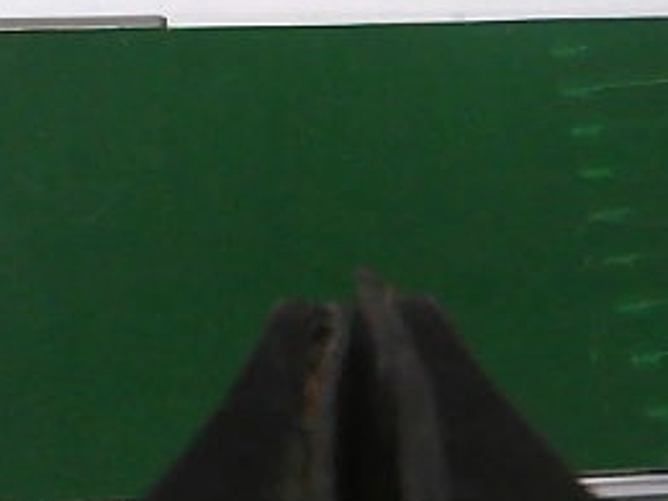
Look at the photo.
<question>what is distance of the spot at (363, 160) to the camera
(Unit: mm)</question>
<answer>355 mm.</answer>
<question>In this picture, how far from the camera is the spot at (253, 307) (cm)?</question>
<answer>32.7 cm.</answer>
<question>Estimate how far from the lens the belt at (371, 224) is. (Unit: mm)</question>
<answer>343 mm.</answer>
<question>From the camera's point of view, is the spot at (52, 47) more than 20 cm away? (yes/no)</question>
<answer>Yes.</answer>
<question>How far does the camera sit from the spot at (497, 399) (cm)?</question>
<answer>9.8 cm.</answer>
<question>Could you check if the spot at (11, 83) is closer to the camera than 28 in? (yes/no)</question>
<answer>Yes.</answer>
